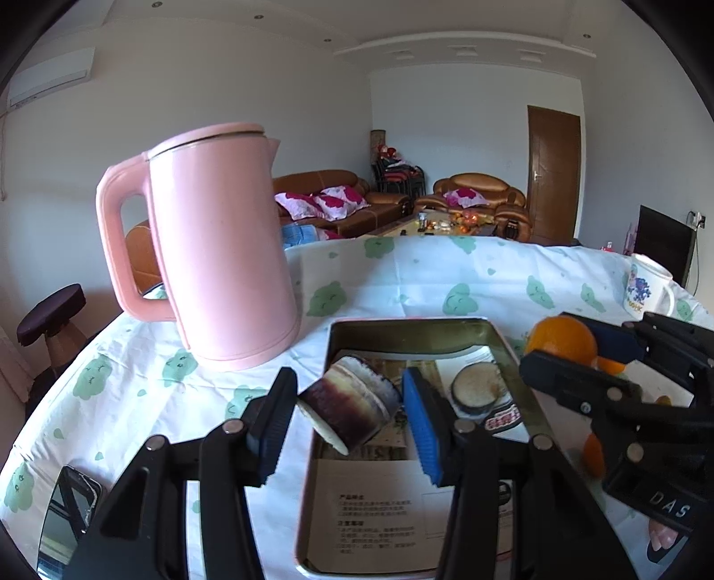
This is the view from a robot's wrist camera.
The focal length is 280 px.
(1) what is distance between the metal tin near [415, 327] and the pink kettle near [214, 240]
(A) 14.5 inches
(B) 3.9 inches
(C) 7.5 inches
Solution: C
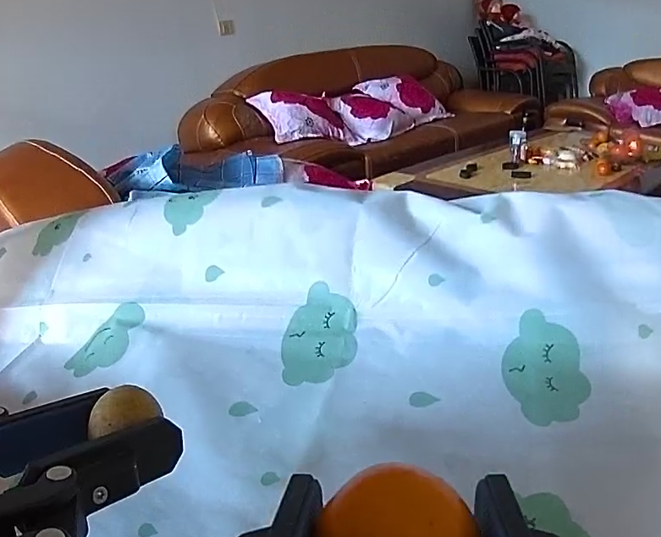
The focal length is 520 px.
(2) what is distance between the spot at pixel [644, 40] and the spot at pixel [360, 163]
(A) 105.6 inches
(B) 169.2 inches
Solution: A
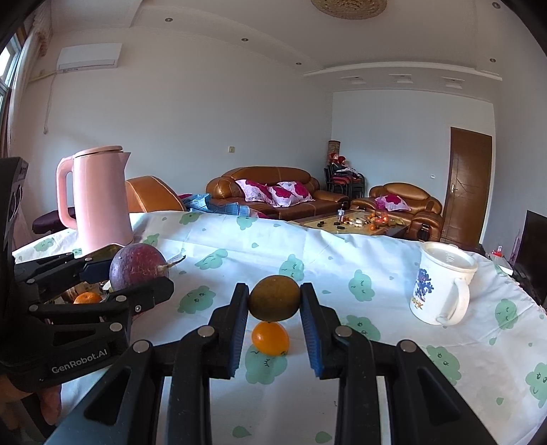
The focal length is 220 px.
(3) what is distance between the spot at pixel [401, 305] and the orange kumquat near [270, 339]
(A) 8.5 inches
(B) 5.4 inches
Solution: A
